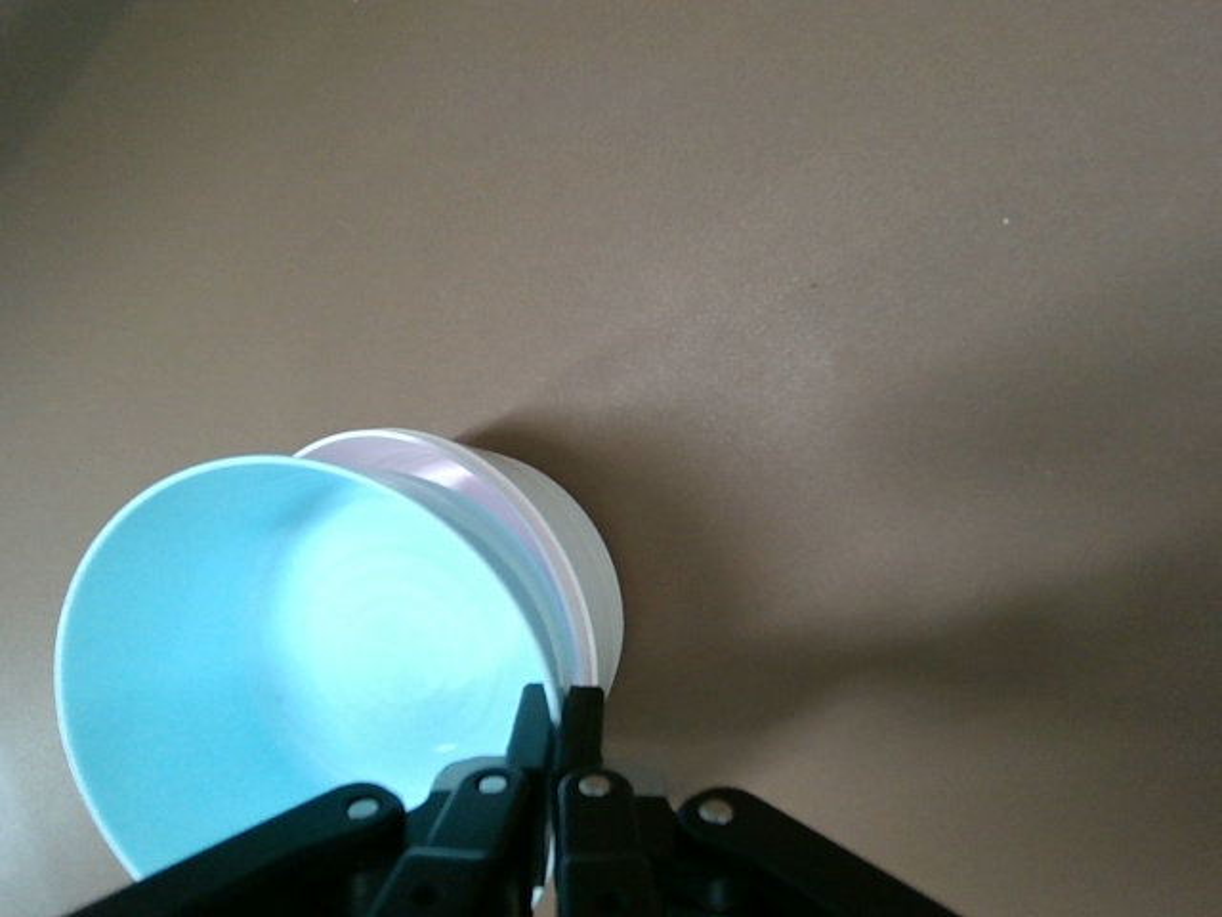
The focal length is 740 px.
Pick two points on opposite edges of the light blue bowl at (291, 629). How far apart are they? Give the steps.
Physical size ≈ 11.1 cm
Opposite edges: (58, 700), (542, 572)
Size in pixels = √((542 − 58)² + (700 − 572)²) = 501 px
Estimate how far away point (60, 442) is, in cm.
32.8
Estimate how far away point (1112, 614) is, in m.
0.175
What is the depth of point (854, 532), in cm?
19.6
